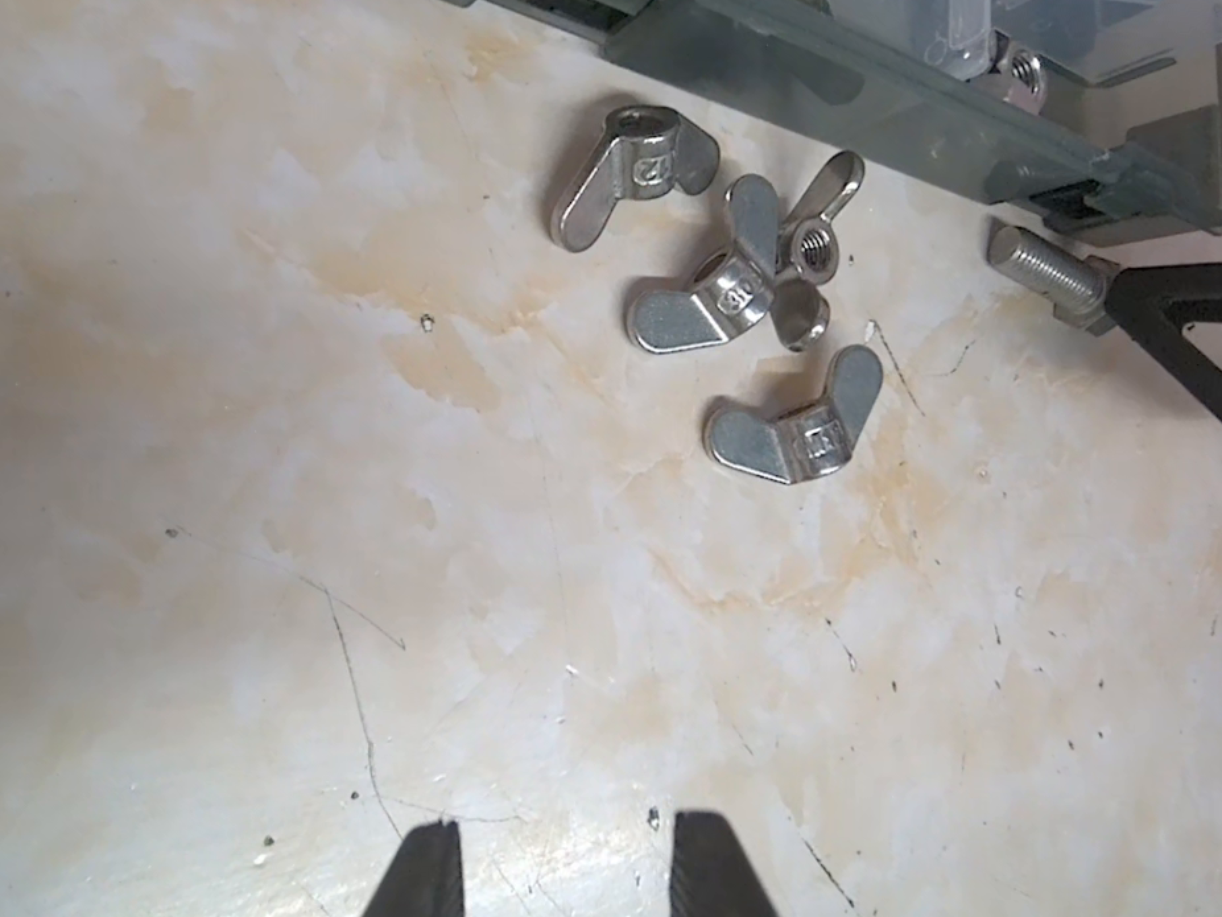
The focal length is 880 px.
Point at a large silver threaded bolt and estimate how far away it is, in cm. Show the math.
Location: (1069, 279)
Edges: (985, 252), (1103, 299)
Span in the image = sqrt((1103 - 985)**2 + (299 - 252)**2) = 127 px
True span ~ 4.4 cm
Distance from the camera = focal length * true span / span in the image = 880 * 4.4 / 127 = 30.5 cm
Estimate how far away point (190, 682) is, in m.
0.168
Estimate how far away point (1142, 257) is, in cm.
35.1
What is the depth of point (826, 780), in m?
0.244
